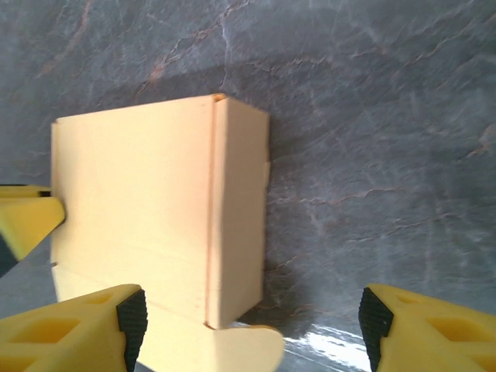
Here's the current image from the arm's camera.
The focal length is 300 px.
Operator: Robot, how far forward along the gripper's pointing direction is the light orange-tan thin cardboard box @ <159, 182> from your fingertips (cm)? Leave out the unit.
Robot: 6.6
Operator: aligned with the light orange-tan thin cardboard box @ <159, 182> within 2.4 centimetres? Answer yes or no.
Robot: no
